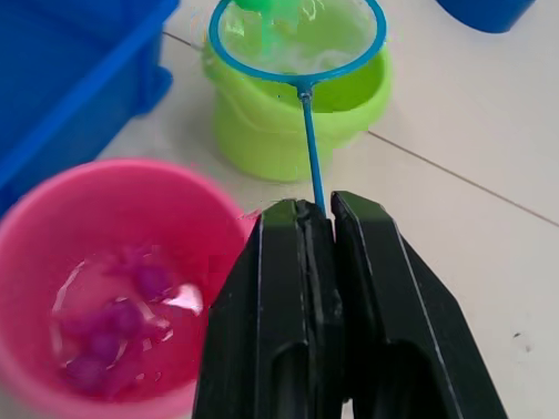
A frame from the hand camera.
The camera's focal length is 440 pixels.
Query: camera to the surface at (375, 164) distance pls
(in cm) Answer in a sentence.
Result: From the viewpoint of this photo, the surface at (375, 164) is 35.5 centimeters away.
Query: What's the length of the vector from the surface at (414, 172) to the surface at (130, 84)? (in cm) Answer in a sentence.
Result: The surface at (130, 84) lies at a distance from the surface at (414, 172) of about 23.2 centimeters.
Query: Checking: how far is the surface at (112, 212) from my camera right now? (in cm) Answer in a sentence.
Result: Seen from the camera, the surface at (112, 212) lies at a depth of 22.1 centimeters.
